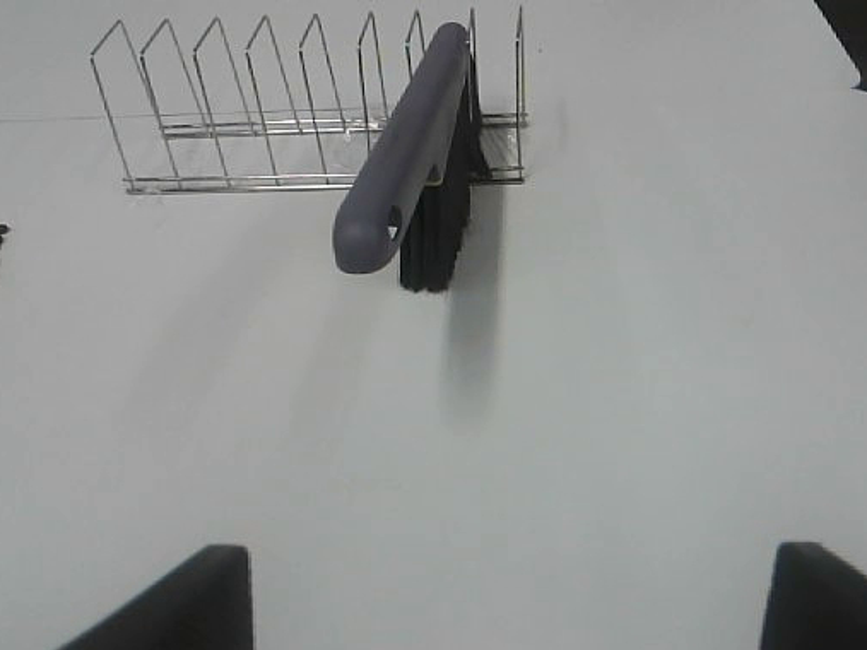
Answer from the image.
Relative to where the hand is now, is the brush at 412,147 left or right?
Left
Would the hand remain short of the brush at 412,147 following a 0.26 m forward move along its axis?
Yes
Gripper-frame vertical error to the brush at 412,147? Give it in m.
0.025 m up
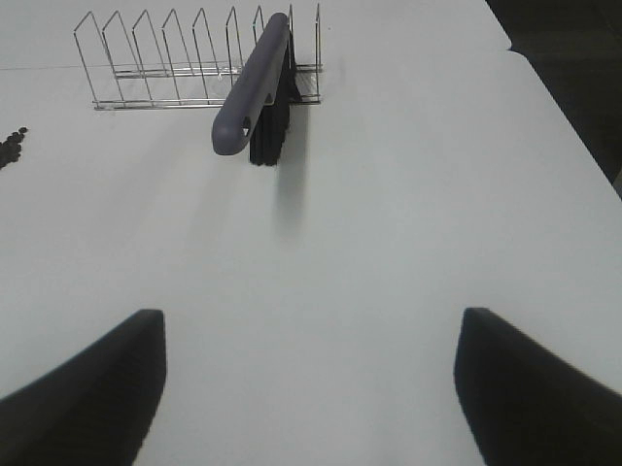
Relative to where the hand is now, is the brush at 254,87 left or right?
Left
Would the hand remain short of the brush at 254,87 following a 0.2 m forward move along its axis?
Yes
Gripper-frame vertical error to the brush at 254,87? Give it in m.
0.023 m up
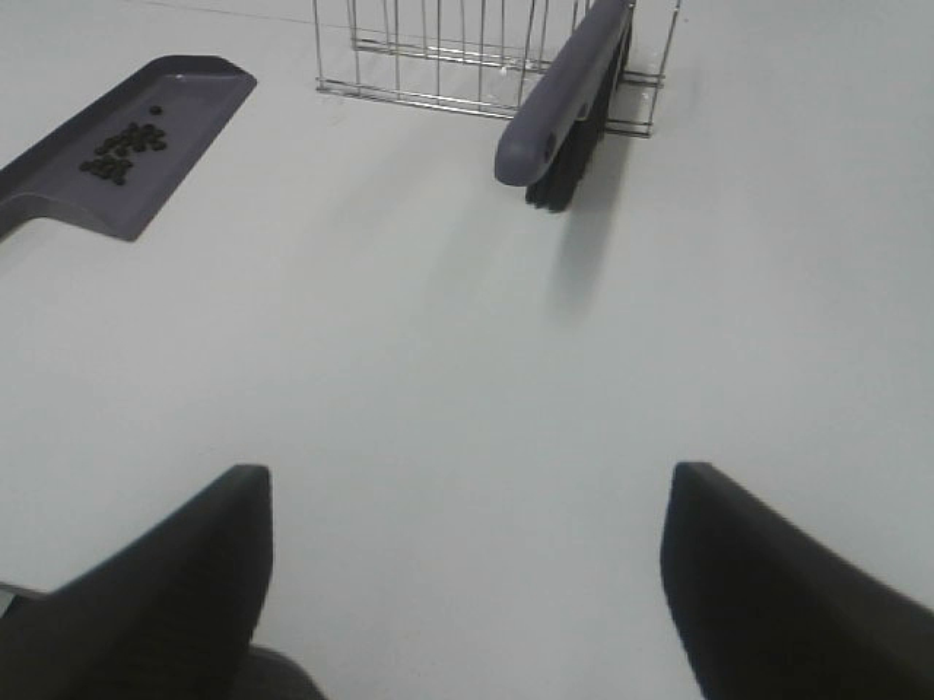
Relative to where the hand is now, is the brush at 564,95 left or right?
Right
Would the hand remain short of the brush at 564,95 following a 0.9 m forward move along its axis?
No
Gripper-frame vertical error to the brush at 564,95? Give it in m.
0.044 m up
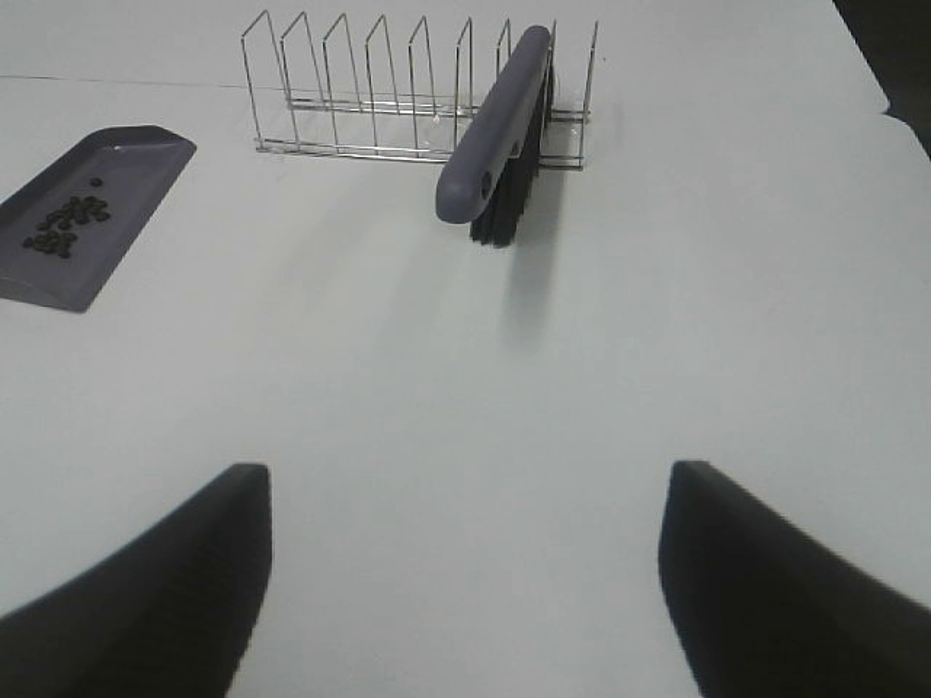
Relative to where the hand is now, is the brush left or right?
Right
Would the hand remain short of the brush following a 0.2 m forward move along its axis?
Yes
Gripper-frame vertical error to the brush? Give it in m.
0.022 m up
